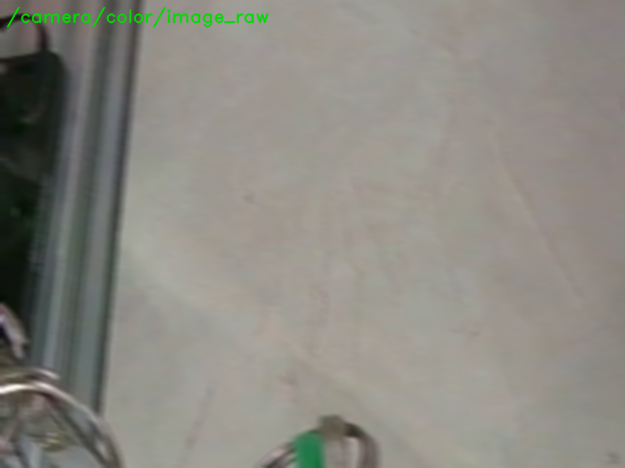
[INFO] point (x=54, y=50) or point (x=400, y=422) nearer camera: Point (x=400, y=422)
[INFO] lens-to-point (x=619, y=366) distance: 31 cm
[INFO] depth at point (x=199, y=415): 33 cm
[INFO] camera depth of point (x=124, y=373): 34 cm
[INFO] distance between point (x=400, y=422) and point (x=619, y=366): 8 cm
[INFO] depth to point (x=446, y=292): 34 cm
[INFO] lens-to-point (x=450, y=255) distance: 35 cm
